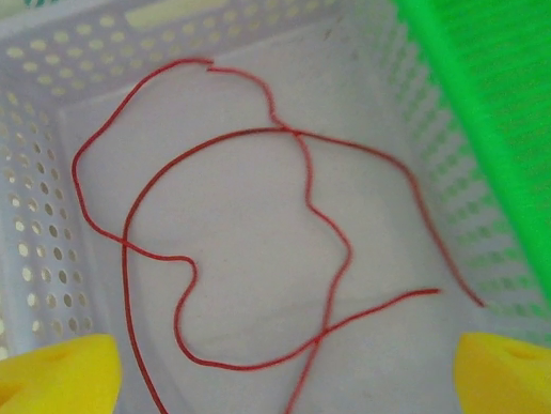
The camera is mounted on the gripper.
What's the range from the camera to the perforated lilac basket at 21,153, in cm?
It's about 25.6 cm away.
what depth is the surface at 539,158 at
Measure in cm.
Close to 28.2 cm.
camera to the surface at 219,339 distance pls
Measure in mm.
Estimated at 272 mm.
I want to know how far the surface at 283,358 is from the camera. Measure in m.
About 0.266 m from the camera.
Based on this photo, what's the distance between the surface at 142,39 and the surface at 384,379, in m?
My estimate is 0.271 m.
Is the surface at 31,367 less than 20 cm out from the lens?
Yes
